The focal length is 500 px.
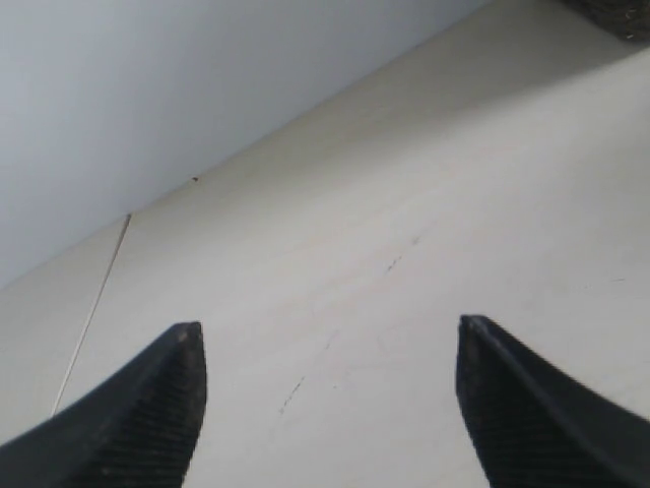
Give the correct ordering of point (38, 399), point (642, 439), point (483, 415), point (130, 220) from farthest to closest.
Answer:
point (130, 220) → point (38, 399) → point (483, 415) → point (642, 439)

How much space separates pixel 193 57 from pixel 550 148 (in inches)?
16.61

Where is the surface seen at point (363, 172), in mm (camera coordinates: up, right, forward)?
(48, 39, 491)

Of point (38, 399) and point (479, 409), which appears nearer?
point (479, 409)

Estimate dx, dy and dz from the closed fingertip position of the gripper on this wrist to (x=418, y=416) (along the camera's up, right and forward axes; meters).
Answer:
(-0.076, 0.052, 0.160)

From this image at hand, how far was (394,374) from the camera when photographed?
307 mm

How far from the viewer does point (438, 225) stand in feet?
1.249

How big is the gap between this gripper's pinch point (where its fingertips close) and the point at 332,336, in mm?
241

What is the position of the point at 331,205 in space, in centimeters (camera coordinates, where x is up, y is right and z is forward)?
(1.5, 0.8, 47.7)

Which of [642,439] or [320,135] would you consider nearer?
[642,439]

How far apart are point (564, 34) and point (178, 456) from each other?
0.511 meters

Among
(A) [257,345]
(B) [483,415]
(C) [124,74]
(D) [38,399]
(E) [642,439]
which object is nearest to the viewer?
(E) [642,439]

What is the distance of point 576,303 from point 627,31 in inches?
10.59

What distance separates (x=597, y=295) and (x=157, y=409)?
25.8 cm

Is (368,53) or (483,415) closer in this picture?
(483,415)

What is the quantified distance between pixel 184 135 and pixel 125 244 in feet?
0.544

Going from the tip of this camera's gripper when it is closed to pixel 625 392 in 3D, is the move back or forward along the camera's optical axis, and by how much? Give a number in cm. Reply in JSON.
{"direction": "forward", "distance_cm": 11.5}

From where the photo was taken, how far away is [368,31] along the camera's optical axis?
0.612 m

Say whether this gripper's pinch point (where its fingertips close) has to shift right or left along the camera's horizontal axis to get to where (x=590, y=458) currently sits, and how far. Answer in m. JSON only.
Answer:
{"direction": "right", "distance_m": 0.032}

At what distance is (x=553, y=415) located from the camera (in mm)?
75

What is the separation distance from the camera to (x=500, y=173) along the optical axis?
1.268ft

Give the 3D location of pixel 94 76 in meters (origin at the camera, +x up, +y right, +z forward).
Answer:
(0.173, -0.273, 0.603)

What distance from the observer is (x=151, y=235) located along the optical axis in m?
0.652

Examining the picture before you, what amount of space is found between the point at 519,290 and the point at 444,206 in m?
0.106

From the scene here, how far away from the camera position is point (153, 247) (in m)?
0.620

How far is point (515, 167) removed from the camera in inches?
15.06

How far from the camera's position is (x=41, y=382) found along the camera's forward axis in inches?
20.67
